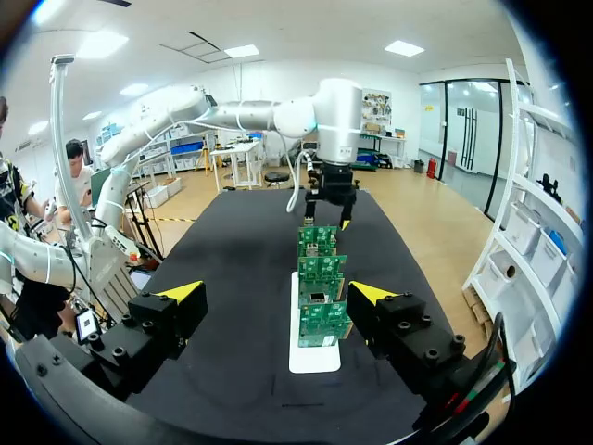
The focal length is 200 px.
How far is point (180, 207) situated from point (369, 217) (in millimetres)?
2665

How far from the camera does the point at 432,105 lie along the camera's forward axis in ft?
10.128

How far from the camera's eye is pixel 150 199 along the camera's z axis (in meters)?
2.577

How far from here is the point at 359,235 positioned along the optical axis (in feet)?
1.783

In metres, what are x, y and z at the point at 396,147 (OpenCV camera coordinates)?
(2.818, -1.702, 4.120)

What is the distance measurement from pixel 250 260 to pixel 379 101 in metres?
4.852

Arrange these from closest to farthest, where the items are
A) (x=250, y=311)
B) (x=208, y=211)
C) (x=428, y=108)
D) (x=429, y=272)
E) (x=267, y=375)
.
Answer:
(x=267, y=375)
(x=250, y=311)
(x=208, y=211)
(x=429, y=272)
(x=428, y=108)

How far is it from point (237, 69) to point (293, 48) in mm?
1387

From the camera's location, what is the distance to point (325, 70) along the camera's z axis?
3434 mm

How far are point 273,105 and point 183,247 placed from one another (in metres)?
0.460

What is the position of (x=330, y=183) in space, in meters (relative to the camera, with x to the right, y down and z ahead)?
(0.108, -0.076, 0.441)

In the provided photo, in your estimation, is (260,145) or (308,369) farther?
(260,145)

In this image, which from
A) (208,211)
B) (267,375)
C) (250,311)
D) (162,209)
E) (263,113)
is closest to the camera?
(267,375)

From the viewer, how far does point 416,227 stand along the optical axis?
1.840 meters

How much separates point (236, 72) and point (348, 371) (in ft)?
16.348

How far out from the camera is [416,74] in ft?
10.138

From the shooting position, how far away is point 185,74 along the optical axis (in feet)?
11.129

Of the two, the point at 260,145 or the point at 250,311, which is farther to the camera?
the point at 260,145

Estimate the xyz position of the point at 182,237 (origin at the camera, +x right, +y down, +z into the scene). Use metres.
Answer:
(-0.319, 0.070, 0.560)

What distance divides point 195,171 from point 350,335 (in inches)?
187.60

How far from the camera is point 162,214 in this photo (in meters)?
2.408

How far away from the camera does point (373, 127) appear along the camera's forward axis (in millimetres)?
3922

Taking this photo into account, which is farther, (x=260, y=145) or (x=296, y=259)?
(x=260, y=145)
